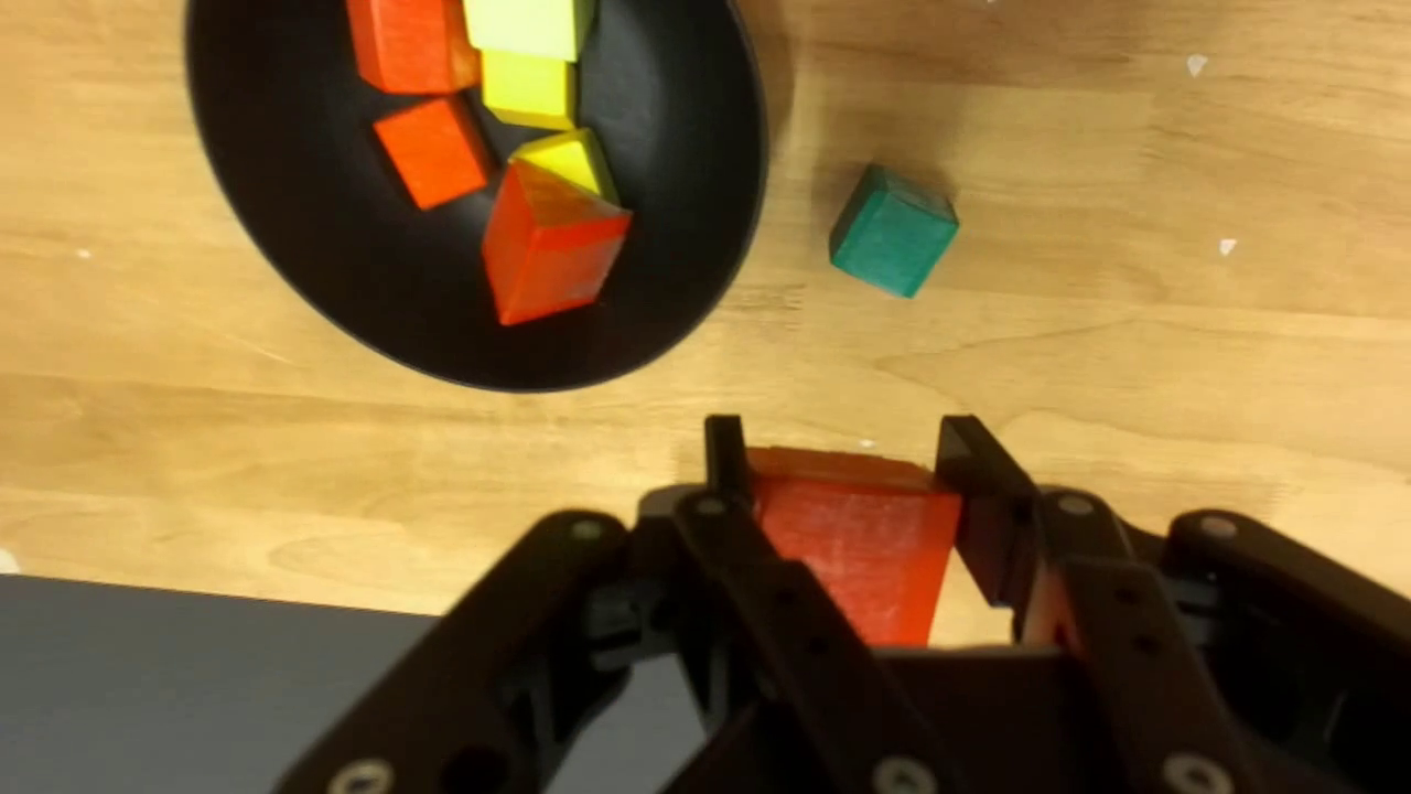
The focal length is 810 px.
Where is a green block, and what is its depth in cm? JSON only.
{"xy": [894, 233], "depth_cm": 28.2}
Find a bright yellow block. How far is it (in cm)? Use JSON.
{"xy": [566, 152], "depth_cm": 27.9}
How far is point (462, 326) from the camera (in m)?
0.298
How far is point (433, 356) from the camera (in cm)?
28.7
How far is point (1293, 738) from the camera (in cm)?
10.7
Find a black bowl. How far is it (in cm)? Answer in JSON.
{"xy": [375, 257], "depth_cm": 29.7}
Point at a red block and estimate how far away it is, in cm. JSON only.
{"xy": [556, 233], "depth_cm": 25.8}
